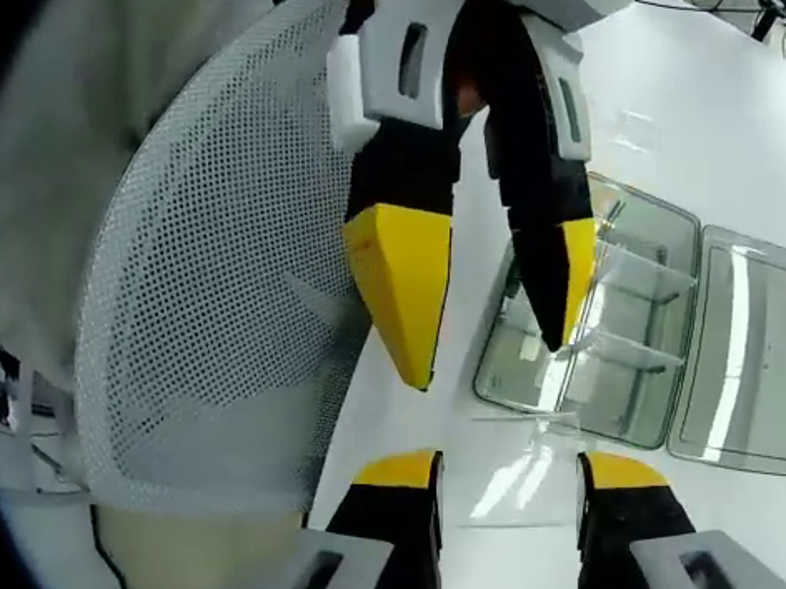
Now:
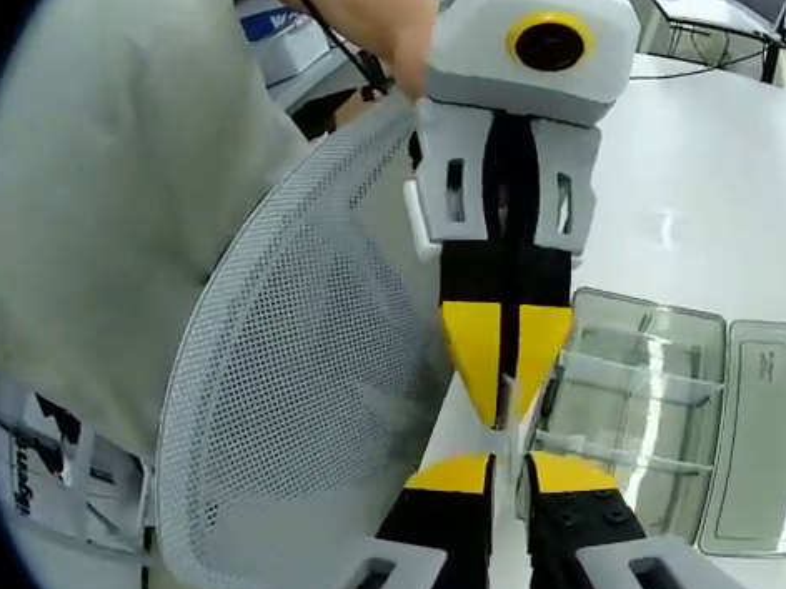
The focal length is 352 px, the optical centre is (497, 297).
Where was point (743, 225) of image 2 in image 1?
[716, 149]
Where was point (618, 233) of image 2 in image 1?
[592, 126]
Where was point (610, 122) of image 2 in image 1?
[589, 31]
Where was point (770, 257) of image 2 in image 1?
[738, 184]
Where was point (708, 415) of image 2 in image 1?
[676, 311]
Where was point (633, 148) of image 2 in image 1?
[615, 57]
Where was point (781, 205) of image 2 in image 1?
[754, 143]
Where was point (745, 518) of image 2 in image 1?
[711, 424]
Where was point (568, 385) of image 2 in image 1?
hidden
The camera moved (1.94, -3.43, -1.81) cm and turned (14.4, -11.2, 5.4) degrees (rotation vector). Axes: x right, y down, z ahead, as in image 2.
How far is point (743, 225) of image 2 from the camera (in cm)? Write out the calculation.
In image 1: (716, 149)
Lens distortion: too large to triangulate
Estimated depth ~ 30.8 cm
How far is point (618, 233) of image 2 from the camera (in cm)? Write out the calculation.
In image 1: (592, 126)
Lens distortion: too large to triangulate
Estimated depth ~ 32.6 cm
